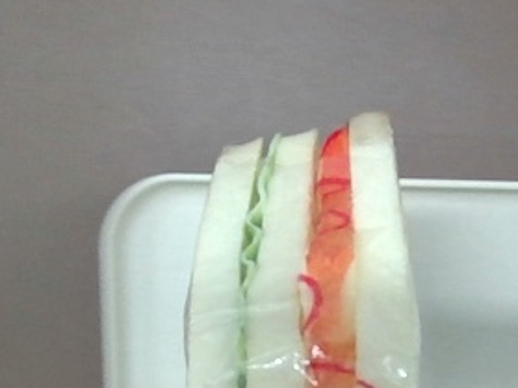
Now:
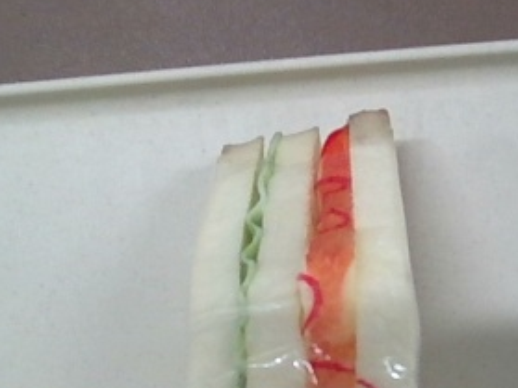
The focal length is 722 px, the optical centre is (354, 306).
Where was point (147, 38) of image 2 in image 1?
[447, 149]
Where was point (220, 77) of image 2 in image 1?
[497, 183]
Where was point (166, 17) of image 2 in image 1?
[462, 137]
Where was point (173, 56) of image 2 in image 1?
[464, 164]
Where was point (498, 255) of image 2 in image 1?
out of view
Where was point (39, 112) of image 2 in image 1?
hidden
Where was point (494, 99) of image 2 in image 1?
out of view
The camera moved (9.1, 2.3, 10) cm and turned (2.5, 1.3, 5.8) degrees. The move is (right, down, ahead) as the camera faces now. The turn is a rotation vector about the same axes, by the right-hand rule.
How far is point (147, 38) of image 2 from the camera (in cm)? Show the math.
In image 1: (447, 149)
Lens distortion: small
With the camera's turn undone = (447, 149) rotated by (-2.5, -1.3, -5.8) degrees = (415, 174)
Shift in x = 415 - 147 = 268 px
Pixels from centre = 415 - 354 = 61 px
Depth = (focal length * move right - pixels from centre * move ahead) / shift = (722 * 9.1 - 61 * 10) / 268 = (6570.2 - 610) / 268 = 5960.2 / 268 = 22.2 cm
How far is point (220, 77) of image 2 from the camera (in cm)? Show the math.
In image 1: (497, 183)
Lens distortion: small
With the camera's turn undone = (497, 183) rotated by (-2.5, -1.3, -5.8) degrees = (468, 203)
Shift in x = 468 - 220 = 248 px
Pixels from centre = 468 - 354 = 114 px
Depth = (focal length * move right - pixels from centre * move ahead) / shift = (722 * 9.1 - 114 * 10) / 248 = (6570.2 - 1140) / 248 = 5430.2 / 248 = 21.9 cm
